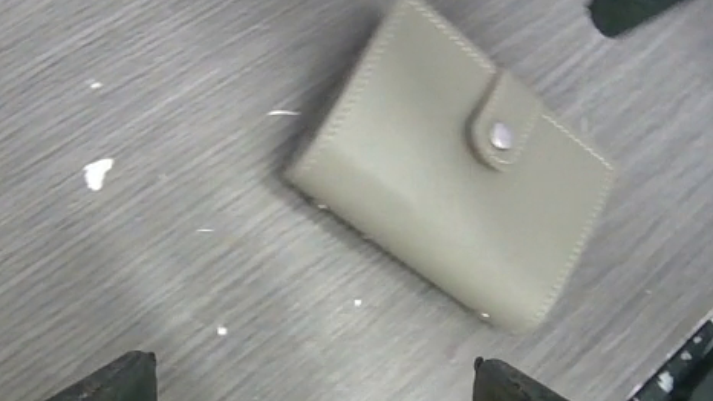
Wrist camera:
Query: fingers to the wallet near x=444, y=163 how far
I need it in cm.
Result: 9.9 centimeters
